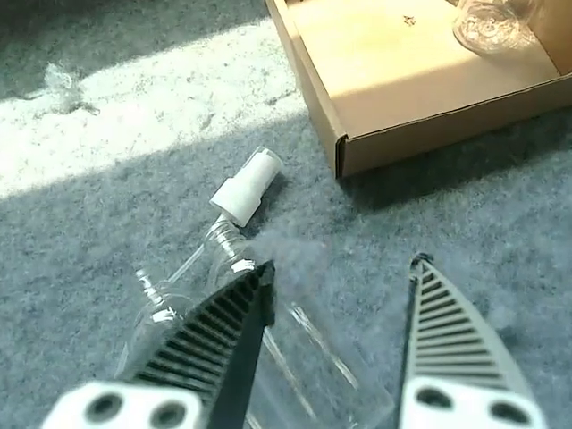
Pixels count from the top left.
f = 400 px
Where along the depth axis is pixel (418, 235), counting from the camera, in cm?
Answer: 20.8 cm
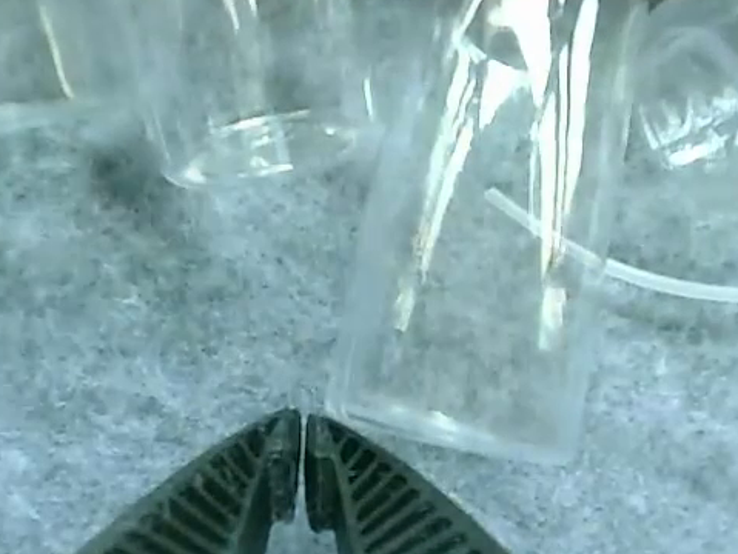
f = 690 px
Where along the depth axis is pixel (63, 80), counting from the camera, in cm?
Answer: 14.2 cm
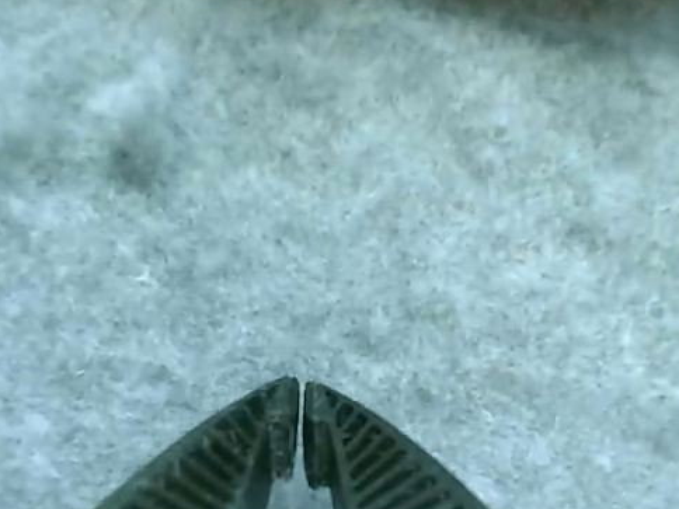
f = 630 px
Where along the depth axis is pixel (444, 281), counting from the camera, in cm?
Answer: 14.0 cm
